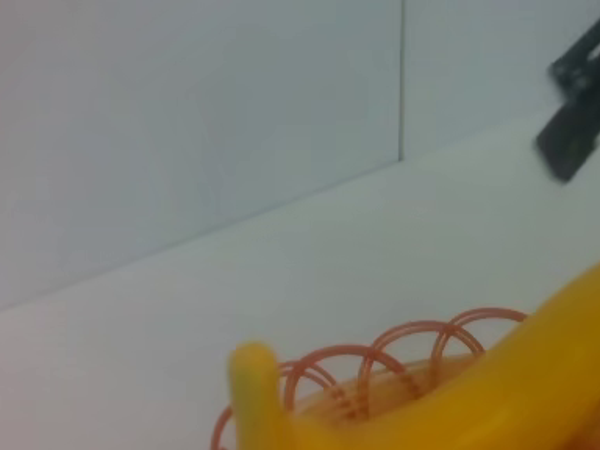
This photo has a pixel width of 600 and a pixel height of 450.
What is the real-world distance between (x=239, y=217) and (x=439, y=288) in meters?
0.155

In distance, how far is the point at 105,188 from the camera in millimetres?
525

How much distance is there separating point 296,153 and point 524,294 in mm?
196

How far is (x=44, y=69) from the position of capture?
476 millimetres

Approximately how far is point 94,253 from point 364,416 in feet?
0.783

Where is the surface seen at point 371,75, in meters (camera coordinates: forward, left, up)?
(0.674, -0.051, 0.107)

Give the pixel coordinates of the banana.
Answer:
(492, 411)

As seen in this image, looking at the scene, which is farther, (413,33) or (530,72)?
(530,72)

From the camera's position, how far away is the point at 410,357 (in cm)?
44.3

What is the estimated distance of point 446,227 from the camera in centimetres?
60.0

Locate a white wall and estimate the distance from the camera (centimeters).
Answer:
[150,35], 51.9 centimeters

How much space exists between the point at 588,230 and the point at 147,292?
10.74 inches

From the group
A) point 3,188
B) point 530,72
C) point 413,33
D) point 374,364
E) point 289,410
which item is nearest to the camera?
point 289,410

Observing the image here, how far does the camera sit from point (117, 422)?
15.76 inches

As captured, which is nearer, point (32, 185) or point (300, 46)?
point (32, 185)

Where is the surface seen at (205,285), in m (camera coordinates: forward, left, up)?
(0.526, 0.052, -0.033)

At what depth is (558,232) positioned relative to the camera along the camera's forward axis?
58.8 centimetres

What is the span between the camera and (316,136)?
64.5cm

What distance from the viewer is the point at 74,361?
1.475 ft
